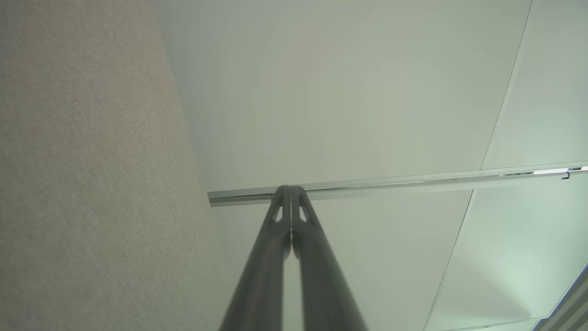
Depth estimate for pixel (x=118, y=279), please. Depth: 196 mm.
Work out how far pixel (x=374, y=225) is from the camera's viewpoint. It's 779 mm away.
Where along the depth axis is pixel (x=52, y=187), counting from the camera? That's 149 mm.
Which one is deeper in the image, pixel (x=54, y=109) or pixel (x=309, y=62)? Pixel (x=309, y=62) is further.
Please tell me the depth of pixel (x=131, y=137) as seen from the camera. It's 236 mm away.
